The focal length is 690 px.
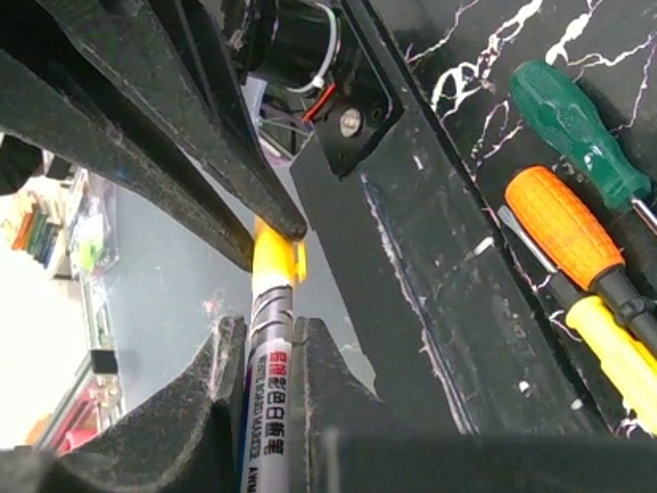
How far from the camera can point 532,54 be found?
359 mm

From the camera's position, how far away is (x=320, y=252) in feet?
1.592

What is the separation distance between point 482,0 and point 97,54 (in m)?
0.293

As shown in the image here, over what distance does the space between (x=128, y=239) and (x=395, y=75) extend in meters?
0.457

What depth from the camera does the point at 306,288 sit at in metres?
0.493

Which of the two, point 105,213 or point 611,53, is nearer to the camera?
point 611,53

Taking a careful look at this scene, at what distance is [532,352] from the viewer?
339 mm

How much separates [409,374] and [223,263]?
25.1cm

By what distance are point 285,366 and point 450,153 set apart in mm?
303

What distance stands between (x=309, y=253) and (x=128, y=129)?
33.4 centimetres

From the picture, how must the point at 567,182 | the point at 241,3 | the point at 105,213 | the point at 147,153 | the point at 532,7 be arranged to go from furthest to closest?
the point at 105,213 > the point at 241,3 > the point at 532,7 > the point at 567,182 > the point at 147,153

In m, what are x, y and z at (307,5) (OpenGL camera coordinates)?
(-0.015, 0.166, -0.474)

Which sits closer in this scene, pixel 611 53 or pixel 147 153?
pixel 147 153

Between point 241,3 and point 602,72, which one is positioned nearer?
point 602,72

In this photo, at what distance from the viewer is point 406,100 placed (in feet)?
1.433

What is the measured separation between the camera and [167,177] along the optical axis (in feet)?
0.565

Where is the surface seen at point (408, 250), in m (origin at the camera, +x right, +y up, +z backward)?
(0.048, -0.002, -0.418)

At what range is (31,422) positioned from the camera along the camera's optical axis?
6.958 feet

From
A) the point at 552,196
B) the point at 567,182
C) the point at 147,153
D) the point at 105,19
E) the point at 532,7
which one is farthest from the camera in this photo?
the point at 532,7

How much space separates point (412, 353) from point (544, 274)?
99 mm

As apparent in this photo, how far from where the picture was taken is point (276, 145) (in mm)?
539

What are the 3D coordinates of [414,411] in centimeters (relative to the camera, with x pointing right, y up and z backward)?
(4.8, -9.3, -39.3)

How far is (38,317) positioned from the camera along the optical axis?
233.1 centimetres
